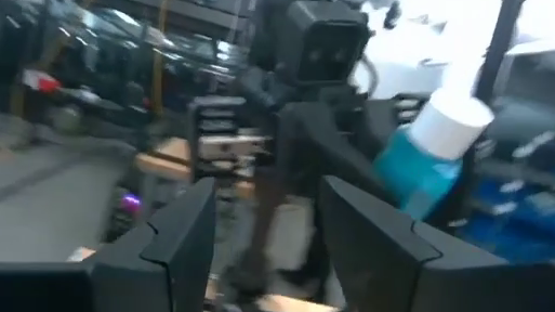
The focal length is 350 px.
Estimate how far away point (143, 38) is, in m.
4.437
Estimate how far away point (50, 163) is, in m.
3.997
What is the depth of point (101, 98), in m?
4.566
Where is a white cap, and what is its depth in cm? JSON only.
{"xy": [452, 119], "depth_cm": 14.9}
